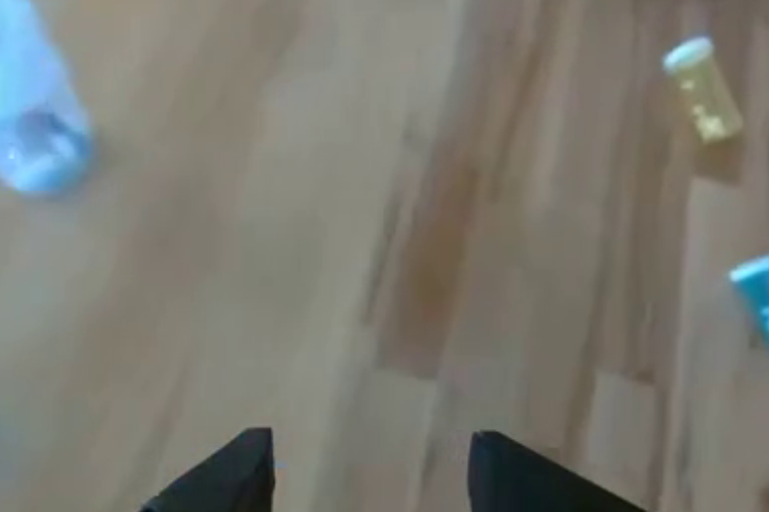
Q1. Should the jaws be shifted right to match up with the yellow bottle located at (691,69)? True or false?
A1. true

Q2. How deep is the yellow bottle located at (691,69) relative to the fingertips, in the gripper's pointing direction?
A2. 35.3 centimeters

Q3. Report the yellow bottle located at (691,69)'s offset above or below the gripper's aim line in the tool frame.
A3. up: 8.3 centimeters

